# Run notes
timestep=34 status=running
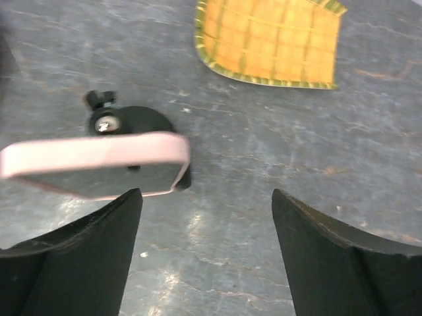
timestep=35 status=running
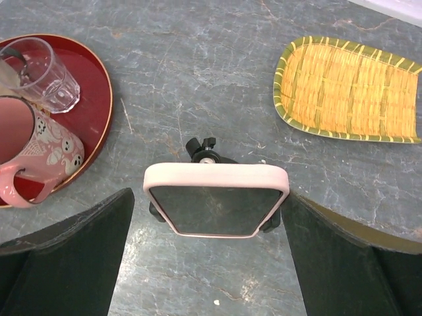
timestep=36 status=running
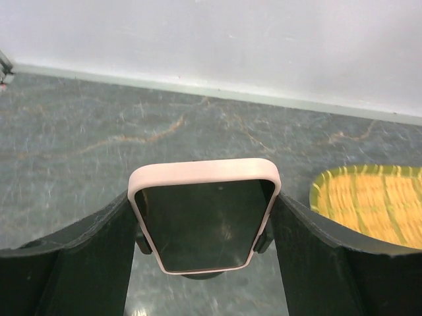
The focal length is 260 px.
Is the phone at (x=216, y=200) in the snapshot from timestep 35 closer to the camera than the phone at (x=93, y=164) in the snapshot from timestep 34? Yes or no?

No

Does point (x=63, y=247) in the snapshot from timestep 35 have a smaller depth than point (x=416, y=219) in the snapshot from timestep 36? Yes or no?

Yes

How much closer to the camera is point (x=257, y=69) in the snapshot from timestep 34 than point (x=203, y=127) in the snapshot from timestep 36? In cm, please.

7.8 cm

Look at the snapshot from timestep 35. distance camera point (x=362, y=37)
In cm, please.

44.1 cm

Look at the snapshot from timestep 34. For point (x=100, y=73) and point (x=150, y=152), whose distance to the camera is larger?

Point (x=100, y=73)

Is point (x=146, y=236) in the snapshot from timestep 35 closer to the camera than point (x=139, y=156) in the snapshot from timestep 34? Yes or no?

No

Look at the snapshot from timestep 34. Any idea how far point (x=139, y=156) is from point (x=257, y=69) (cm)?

30.4 cm

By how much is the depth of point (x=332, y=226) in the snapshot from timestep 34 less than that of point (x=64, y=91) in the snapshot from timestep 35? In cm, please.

30.2 cm

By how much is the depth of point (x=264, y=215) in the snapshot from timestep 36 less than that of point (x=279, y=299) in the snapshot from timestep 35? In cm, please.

19.1 cm

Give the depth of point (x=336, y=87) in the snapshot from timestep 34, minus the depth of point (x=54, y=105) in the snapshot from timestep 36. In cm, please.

-6.3 cm

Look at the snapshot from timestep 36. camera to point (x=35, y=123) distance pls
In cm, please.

44.3 cm

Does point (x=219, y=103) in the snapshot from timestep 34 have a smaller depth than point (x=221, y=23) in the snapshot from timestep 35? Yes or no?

Yes

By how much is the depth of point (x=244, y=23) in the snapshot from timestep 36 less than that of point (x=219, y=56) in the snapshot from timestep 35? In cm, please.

6.3 cm

